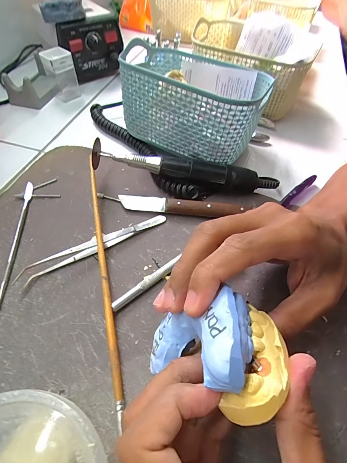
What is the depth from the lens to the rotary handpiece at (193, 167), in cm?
28.9
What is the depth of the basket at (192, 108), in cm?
31.8
